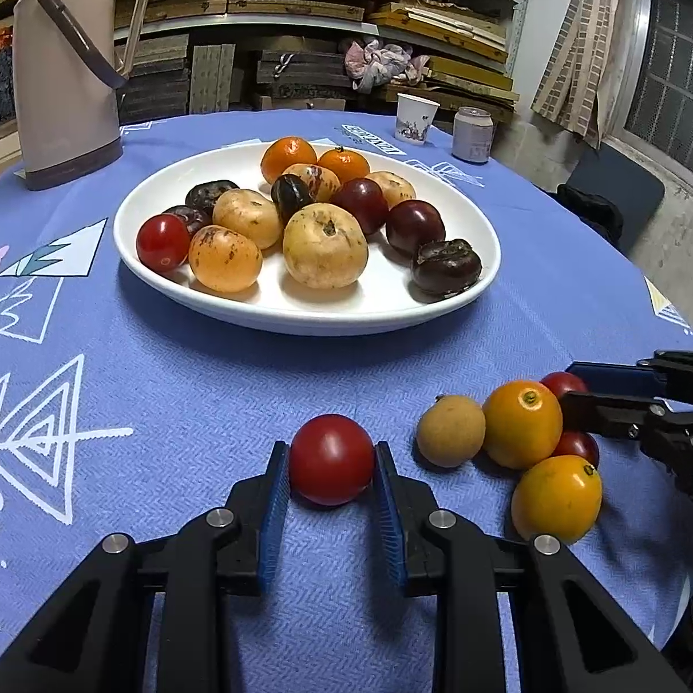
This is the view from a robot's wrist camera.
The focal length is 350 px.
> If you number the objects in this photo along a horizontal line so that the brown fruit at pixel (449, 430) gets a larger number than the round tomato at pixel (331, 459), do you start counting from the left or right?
Left
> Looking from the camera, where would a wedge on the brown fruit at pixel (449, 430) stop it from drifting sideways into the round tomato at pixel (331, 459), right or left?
Left
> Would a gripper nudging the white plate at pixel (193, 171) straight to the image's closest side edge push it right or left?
Left
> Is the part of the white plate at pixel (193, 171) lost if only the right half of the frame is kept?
Yes
